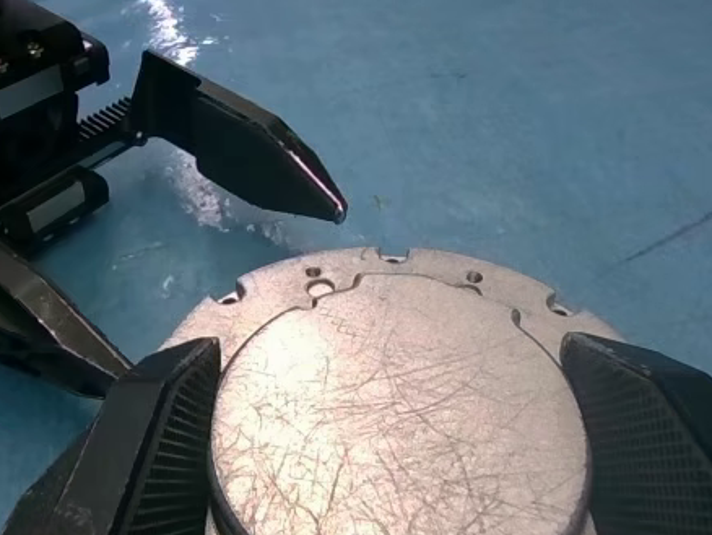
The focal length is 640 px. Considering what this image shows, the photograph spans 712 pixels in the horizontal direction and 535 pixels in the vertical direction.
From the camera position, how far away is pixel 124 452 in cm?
6.9

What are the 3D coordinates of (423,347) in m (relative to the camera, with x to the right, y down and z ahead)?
(0.011, 0.013, 0.102)

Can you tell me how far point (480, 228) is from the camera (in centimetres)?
19.6

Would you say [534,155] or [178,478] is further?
[534,155]

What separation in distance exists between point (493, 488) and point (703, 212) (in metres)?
0.155

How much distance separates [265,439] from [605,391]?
4.8 centimetres

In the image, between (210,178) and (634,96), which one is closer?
(210,178)

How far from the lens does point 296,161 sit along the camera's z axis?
167 millimetres

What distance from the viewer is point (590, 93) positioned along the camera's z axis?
0.254m

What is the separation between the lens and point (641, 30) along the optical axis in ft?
0.960

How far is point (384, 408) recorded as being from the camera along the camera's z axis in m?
0.093

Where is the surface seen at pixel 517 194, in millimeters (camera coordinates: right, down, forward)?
(51, -23, 209)

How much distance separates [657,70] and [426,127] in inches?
4.13

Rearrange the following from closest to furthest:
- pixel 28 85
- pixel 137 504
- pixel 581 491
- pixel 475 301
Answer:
pixel 137 504 → pixel 581 491 → pixel 475 301 → pixel 28 85

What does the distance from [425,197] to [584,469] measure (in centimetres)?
12.9

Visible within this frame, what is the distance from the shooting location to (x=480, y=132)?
23.4 cm

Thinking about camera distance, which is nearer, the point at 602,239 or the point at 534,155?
the point at 602,239

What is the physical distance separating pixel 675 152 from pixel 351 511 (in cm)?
19.5

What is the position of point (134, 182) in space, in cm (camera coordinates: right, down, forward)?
(-7.3, -2.8, 20.9)

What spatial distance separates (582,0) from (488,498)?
0.293 metres

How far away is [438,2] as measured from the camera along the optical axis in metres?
0.313

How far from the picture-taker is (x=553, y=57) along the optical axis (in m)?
0.275

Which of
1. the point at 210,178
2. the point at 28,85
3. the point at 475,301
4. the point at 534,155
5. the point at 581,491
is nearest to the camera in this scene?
the point at 581,491
